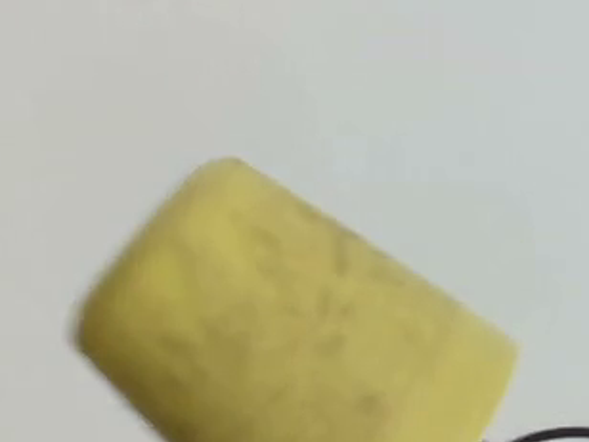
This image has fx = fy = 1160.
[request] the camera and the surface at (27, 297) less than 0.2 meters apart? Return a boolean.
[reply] false
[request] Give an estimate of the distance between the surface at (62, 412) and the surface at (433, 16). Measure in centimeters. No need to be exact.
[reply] 24 centimeters
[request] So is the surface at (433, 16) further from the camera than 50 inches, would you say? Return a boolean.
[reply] false
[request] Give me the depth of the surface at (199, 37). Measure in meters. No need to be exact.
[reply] 0.50 meters
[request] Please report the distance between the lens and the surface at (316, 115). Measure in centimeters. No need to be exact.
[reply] 50 centimeters
